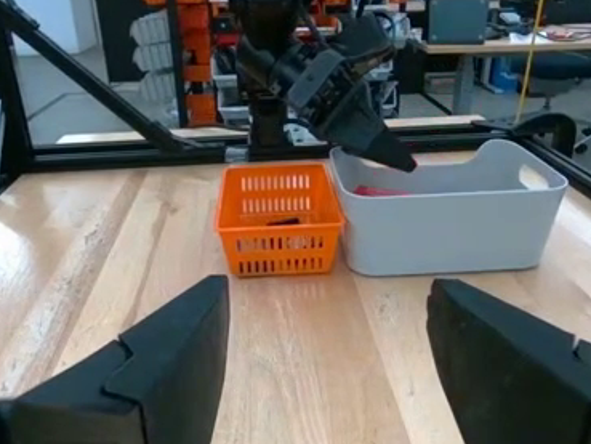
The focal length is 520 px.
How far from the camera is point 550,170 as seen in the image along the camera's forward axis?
46.5 cm

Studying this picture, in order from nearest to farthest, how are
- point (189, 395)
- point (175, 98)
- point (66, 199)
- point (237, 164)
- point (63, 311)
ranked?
point (189, 395) < point (63, 311) < point (66, 199) < point (237, 164) < point (175, 98)

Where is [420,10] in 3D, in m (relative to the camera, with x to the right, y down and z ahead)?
(0.541, -0.917, 2.223)

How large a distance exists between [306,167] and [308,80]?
0.132m

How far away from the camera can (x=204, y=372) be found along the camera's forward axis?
83mm

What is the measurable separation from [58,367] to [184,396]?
1.104ft

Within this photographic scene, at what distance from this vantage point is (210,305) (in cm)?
8.7

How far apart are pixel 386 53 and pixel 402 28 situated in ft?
6.123

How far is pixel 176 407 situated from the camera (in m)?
0.070

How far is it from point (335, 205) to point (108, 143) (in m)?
0.427

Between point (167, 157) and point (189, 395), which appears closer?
point (189, 395)

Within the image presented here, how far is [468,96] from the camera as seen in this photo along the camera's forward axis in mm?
2500

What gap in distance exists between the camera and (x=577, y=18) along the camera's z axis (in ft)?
9.033

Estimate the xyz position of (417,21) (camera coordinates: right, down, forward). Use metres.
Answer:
(0.525, -0.866, 2.218)

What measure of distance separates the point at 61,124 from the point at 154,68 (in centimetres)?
97.2

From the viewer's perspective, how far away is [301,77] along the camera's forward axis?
450mm

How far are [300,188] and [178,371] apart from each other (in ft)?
1.630

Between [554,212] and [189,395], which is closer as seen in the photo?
[189,395]

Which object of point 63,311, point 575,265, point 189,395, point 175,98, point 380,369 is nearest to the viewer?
point 189,395

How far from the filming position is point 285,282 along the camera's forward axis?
17.83 inches

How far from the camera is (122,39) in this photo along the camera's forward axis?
3.647 m

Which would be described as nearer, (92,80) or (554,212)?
(554,212)

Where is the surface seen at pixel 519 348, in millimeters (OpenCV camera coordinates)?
(31, 17, 73)
